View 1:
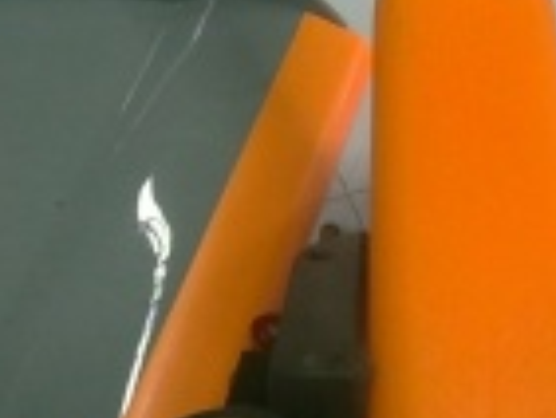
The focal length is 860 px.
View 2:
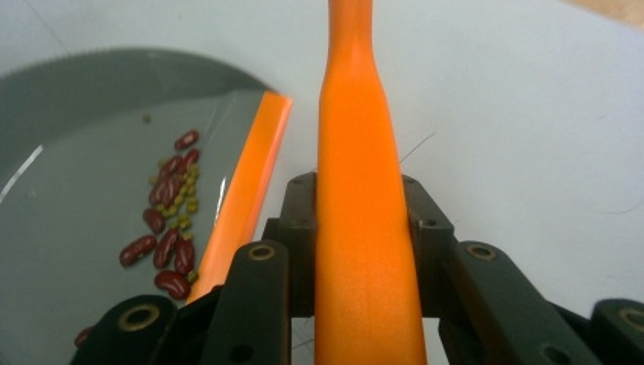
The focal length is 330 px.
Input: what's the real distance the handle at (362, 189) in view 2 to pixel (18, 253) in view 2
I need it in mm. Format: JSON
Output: {"value_mm": 167}
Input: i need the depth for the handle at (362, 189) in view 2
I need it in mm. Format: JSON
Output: {"value_mm": 86}
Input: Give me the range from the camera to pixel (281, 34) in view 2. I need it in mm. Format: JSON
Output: {"value_mm": 234}
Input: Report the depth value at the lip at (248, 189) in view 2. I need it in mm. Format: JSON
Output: {"value_mm": 162}
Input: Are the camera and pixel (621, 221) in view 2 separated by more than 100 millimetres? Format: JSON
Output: {"value": true}
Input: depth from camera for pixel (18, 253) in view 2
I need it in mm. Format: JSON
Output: {"value_mm": 152}
